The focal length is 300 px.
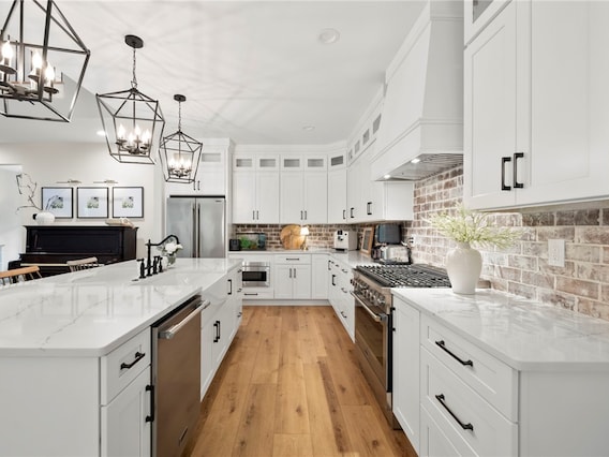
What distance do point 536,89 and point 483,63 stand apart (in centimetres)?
43

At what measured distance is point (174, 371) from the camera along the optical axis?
1420mm

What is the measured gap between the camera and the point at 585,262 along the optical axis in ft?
4.51

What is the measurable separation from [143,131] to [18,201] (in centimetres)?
768

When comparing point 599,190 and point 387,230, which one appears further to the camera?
point 387,230

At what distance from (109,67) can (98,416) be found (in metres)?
2.96

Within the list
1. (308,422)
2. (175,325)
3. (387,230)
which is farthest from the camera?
(387,230)

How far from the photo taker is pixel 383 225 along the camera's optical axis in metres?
3.65

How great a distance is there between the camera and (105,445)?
3.02ft

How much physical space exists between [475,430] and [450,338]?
32 centimetres

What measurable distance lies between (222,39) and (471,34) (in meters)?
1.71

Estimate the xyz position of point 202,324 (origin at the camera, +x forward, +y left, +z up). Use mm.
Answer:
(1967, 679, -633)

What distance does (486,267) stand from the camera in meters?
2.08

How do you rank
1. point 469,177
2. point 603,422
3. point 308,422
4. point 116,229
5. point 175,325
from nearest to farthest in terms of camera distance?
point 603,422, point 175,325, point 469,177, point 308,422, point 116,229

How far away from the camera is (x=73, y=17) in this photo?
2064 mm

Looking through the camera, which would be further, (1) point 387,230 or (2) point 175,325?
(1) point 387,230

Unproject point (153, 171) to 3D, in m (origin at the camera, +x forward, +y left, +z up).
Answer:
(5.19, 2.65, 1.00)

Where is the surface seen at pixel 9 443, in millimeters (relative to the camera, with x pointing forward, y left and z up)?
(898, 918, -668)

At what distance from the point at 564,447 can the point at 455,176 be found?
6.30ft

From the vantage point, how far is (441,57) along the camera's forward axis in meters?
2.02

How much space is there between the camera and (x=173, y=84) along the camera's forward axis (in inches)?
120

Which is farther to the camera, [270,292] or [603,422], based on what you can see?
[270,292]

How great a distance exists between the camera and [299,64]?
2.71m
